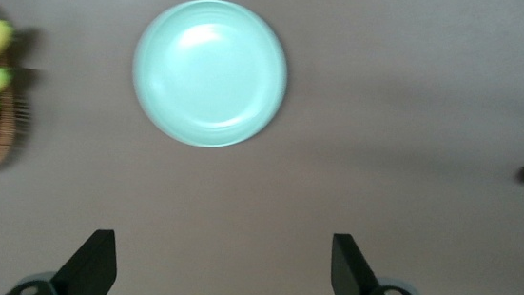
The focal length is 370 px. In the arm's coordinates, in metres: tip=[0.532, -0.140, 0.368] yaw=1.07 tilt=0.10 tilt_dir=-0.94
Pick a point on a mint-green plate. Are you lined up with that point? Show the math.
Mint-green plate: pixel (209, 69)
Going straight down, the gripper lands at: (251, 112)
Gap right in the image ≈ -0.058 m
Gap up in the image ≈ 0.060 m
Image right, in the arm's axes = (cos(yaw), sin(yaw)) = (cos(1.07), sin(1.07)) = (0.480, 0.877)
Image up, in the arm's axes = (-sin(yaw), cos(yaw)) = (-0.877, 0.480)
Move = gap right · image right + gap up · image up = -0.058 · (0.480, 0.877) + 0.060 · (-0.877, 0.480) = (-0.080, -0.022) m
New position = tip + move = (0.532, -0.140) + (-0.080, -0.022) = (0.452, -0.162) m
Distance to move = √((-0.080)² + (-0.022)²) = 0.083 m
Lined up (within 0.02 m)? 0.083 ≥ 0.02, so no
